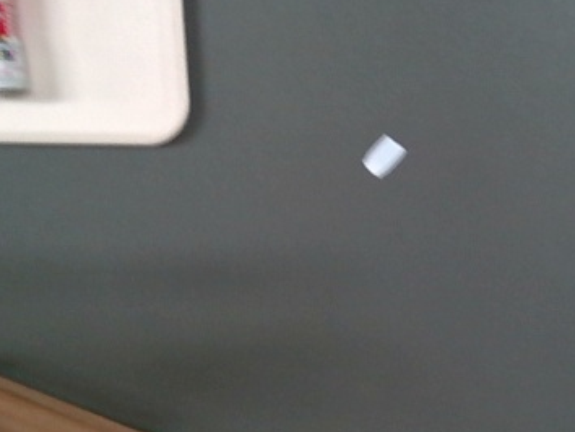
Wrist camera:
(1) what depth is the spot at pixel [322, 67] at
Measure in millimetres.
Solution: 476 mm.
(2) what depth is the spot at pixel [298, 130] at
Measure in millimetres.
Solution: 489 mm.
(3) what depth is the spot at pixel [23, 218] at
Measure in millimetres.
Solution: 552 mm.
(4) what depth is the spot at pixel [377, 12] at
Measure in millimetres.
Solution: 460 mm.
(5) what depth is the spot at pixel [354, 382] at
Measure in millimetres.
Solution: 520 mm.
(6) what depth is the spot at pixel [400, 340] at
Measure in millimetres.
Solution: 504 mm.
